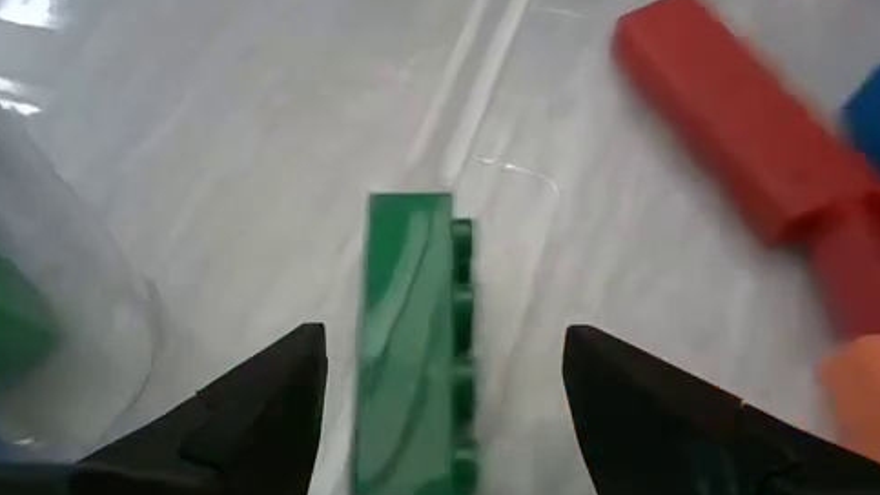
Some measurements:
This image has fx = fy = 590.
Q1. Which half of the picture (left or right) would you mask so that the red block at (784, 168) stays visible?
[A] right
[B] left
A1. [B] left

Q2. Suppose the image is cut down the middle and the two halves trade places. Would the red block at (784, 168) then sit in the left-hand half?
[A] yes
[B] no
A2. [A] yes

